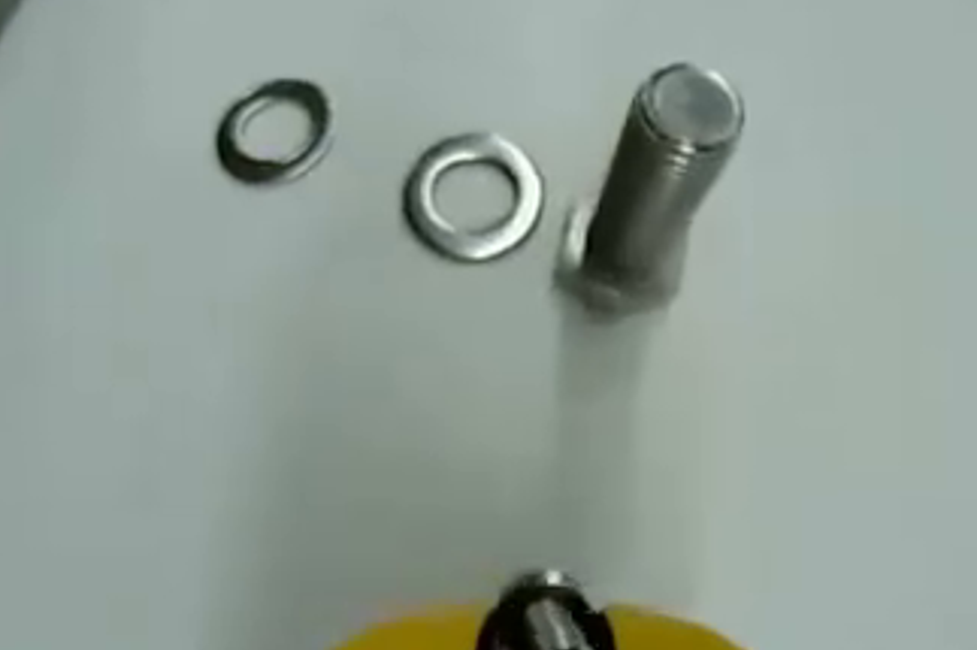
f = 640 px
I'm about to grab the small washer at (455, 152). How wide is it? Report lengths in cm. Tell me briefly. About 3.5 centimeters, judging by the image.
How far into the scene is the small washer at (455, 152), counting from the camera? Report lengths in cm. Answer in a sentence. It's 16.4 centimeters away.
